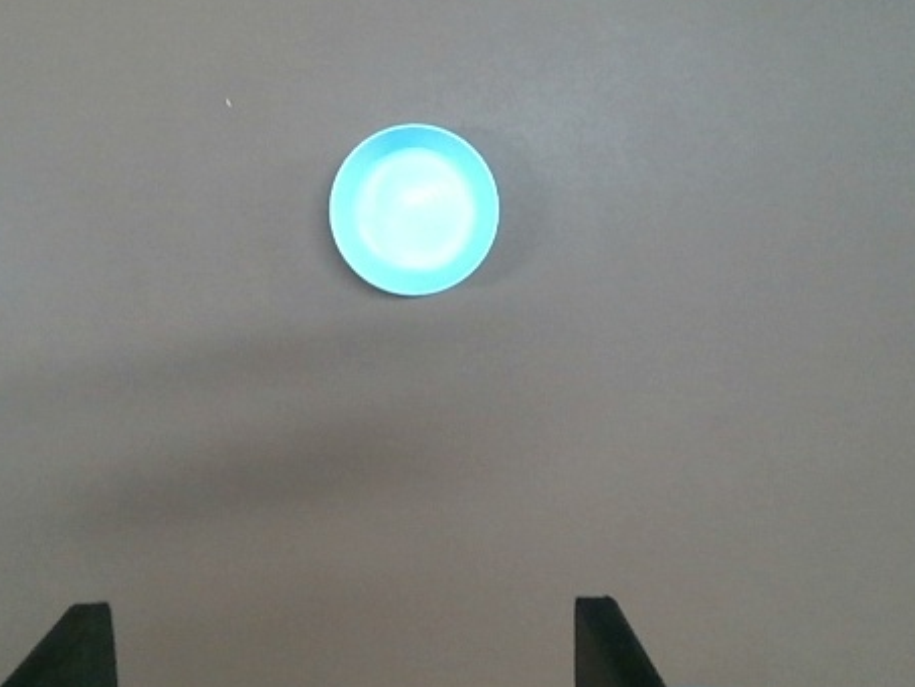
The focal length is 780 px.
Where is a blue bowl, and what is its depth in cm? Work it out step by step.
Location: (413, 199)
Endpoints: (414, 124), (414, 296)
Apparent size = 296 − 124 = 172 px
Physical size ≈ 12.6 cm
Depth = focal length × physical size / apparent size = 780 × 12.6 / 172 = 57.1 cm
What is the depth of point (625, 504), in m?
0.620
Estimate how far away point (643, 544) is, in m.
0.624
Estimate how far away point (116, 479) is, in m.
0.632
